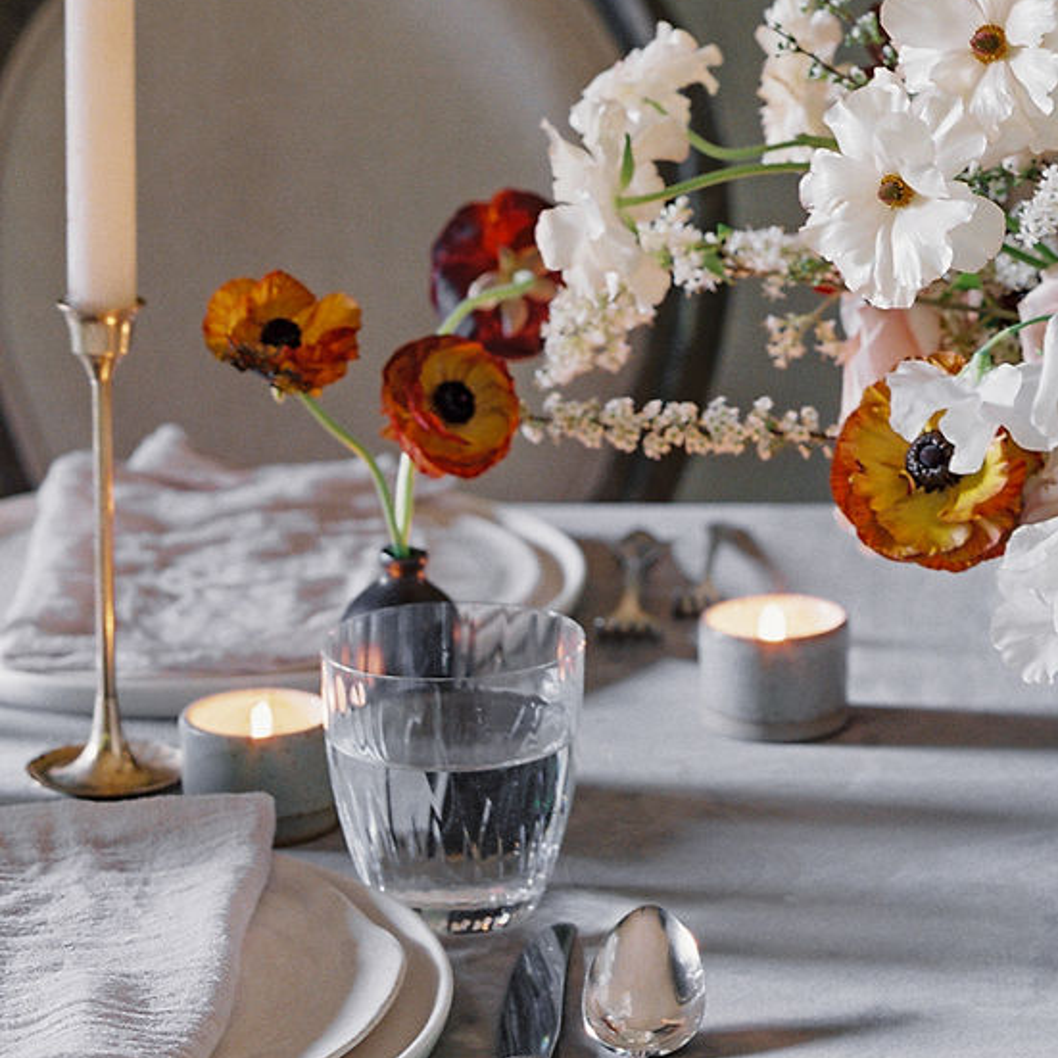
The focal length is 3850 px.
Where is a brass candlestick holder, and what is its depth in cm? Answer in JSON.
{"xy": [102, 738], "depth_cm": 128.9}
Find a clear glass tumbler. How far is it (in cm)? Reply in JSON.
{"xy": [456, 751], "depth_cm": 119.2}
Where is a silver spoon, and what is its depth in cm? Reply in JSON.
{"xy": [646, 1030], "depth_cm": 110.3}
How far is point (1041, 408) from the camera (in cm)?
112.6
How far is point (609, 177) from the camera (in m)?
1.24
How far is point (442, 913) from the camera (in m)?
1.19
